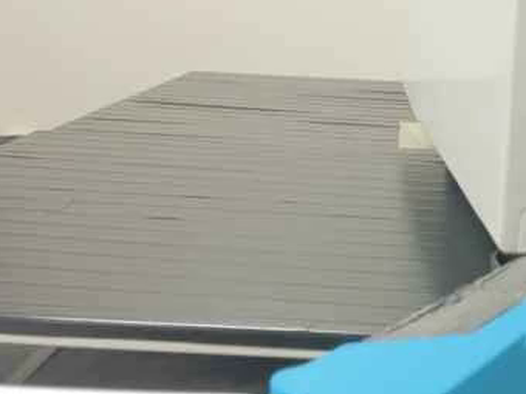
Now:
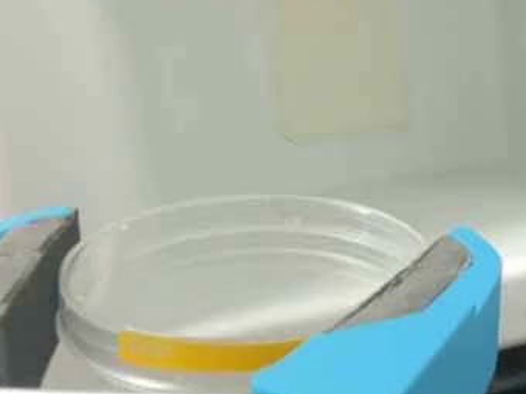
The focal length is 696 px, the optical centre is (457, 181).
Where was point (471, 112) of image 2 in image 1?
out of view
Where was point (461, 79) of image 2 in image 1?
out of view
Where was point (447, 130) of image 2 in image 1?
out of view
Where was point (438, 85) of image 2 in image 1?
out of view
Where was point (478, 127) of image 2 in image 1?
out of view
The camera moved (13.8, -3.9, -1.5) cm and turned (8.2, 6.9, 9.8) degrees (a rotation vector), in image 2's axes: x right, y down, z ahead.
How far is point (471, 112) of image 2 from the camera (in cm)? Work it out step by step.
Match in image 1: out of view, so can't triangulate
Depth: about 54.4 cm
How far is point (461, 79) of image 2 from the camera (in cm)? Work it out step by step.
Match in image 1: out of view, so can't triangulate
Depth: about 53.8 cm
